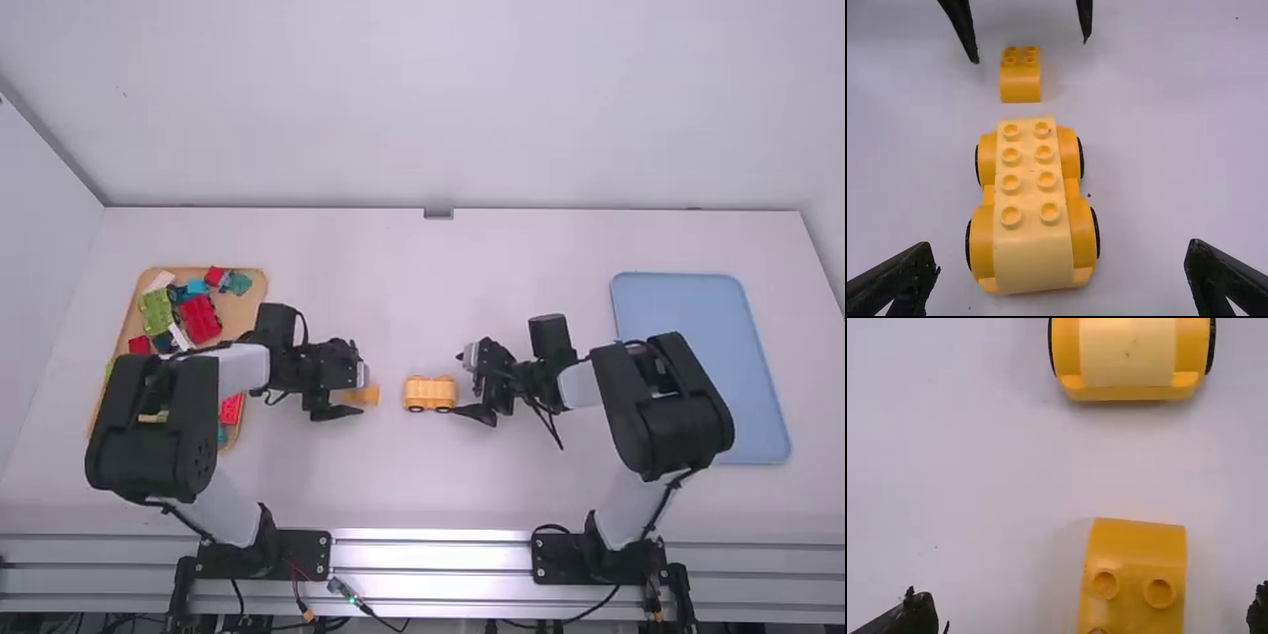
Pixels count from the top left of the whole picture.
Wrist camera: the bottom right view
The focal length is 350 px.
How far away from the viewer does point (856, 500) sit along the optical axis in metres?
0.16

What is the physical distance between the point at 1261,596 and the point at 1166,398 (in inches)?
2.98

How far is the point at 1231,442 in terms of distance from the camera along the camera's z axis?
0.13 m

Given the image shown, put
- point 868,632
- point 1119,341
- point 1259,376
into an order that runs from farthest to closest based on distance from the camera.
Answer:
1. point 1259,376
2. point 1119,341
3. point 868,632

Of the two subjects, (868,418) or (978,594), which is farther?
(868,418)

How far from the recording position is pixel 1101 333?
0.376 feet

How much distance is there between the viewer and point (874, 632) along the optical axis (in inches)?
2.84

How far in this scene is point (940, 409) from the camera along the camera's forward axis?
6.47 inches

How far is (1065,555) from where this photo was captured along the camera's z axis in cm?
13.2

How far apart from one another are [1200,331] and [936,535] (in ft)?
0.42

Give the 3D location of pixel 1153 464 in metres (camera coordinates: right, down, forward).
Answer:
(0.038, -0.005, 0.134)

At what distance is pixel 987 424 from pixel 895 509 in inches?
2.12

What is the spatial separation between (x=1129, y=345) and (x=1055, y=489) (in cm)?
6.1

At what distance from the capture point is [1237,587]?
11.5cm

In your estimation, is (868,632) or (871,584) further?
(871,584)

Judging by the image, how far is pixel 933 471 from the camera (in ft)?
0.51

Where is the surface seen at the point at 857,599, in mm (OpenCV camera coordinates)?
(-81, 50, 146)
